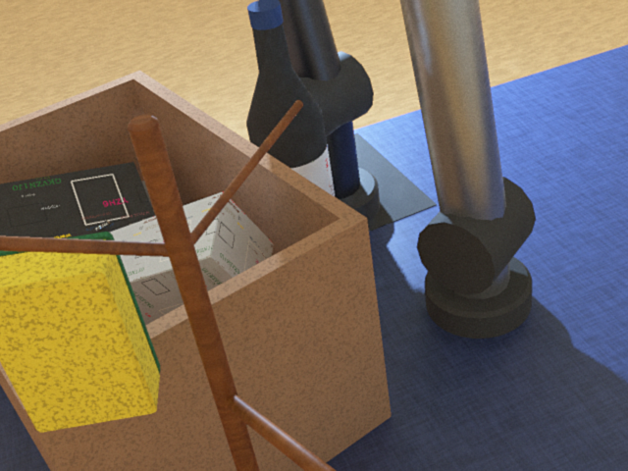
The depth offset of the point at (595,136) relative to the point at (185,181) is 19 cm.
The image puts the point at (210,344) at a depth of 41 cm.
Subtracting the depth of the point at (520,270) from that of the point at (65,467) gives -28 cm.
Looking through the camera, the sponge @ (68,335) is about 40 cm away.
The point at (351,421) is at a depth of 68 cm.
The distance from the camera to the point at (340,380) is 65 cm.
